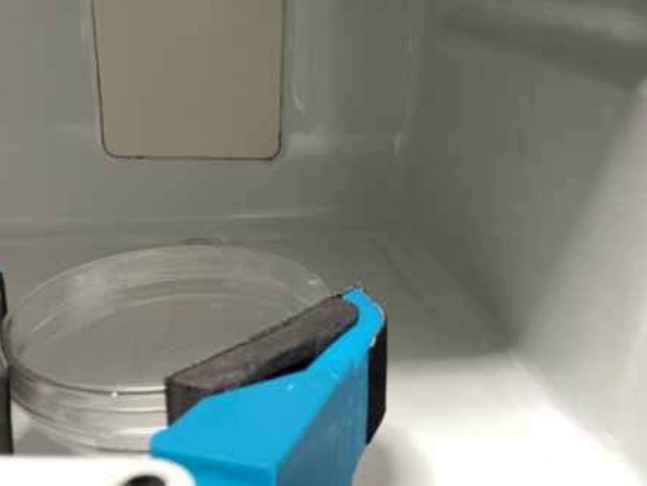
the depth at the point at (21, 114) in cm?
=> Measured from the camera, the point at (21, 114) is 39.3 cm away.
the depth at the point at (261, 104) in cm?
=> Measured from the camera, the point at (261, 104) is 41.2 cm away.
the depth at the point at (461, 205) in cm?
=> Measured from the camera, the point at (461, 205) is 36.3 cm away.
